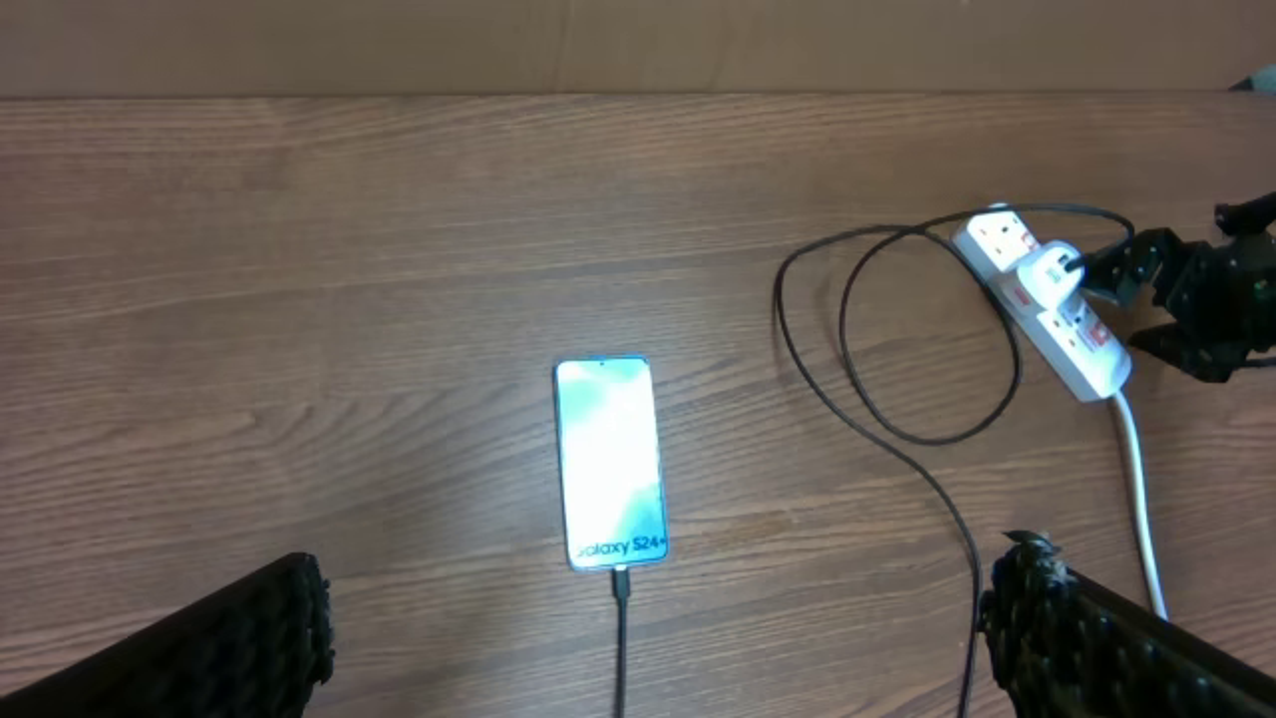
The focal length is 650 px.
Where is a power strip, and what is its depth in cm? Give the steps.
Location: (1017, 262)
Edges: (987, 213), (1124, 382)
Size in the image = √((1124 − 987)² + (382 − 213)²) = 218 px
Actual size ≈ 20.2 cm
Depth = focal length × actual size / size in the image = 650 × 20.2 / 218 = 60.2 cm
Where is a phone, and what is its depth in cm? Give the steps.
Location: (605, 395)
Edges: (601, 357), (620, 565)
Size in the image = √((620 − 601)² + (565 − 357)²) = 209 px
Actual size ≈ 15.9 cm
Depth = focal length × actual size / size in the image = 650 × 15.9 / 209 = 49.4 cm
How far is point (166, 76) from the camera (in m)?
0.48
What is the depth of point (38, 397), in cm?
43.0
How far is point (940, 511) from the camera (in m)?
0.56
